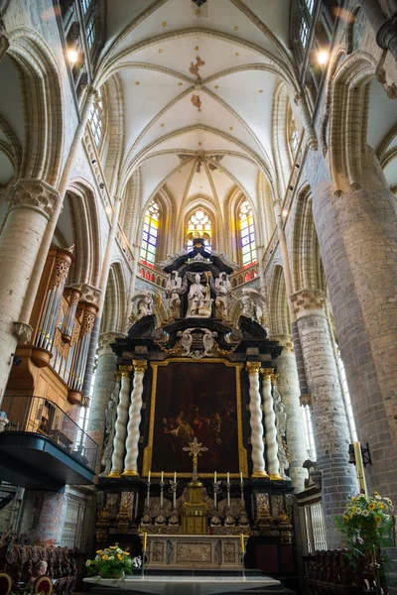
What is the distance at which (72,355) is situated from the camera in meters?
14.3

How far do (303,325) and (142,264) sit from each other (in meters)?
11.1

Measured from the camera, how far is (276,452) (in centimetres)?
1377

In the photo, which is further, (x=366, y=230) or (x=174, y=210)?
(x=174, y=210)

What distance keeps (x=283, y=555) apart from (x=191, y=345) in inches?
278

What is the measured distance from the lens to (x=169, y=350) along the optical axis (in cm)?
1574

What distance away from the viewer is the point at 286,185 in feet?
65.6

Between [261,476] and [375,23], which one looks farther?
[261,476]

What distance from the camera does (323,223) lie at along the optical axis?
12547mm

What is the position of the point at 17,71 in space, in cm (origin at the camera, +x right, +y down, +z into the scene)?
(-502, -625, 1206)

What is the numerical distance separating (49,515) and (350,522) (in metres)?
9.09

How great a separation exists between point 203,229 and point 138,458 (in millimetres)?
16579

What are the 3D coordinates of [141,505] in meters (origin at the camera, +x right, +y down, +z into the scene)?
(-1.70, 6.18, 12.95)

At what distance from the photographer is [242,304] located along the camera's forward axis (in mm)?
20188

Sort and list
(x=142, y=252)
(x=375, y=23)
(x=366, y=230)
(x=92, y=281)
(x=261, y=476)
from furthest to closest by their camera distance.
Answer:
(x=142, y=252) > (x=92, y=281) > (x=261, y=476) > (x=366, y=230) > (x=375, y=23)

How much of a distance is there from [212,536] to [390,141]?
1230cm

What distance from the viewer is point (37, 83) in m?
12.2

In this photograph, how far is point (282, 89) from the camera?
66.6 ft

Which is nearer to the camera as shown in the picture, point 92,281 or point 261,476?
point 261,476

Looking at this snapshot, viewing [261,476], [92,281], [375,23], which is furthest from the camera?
[92,281]

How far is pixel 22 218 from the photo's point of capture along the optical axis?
35.8 feet

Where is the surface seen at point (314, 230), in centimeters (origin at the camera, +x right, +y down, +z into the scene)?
(453, -262, 1705)

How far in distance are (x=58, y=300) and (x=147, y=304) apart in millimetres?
6009
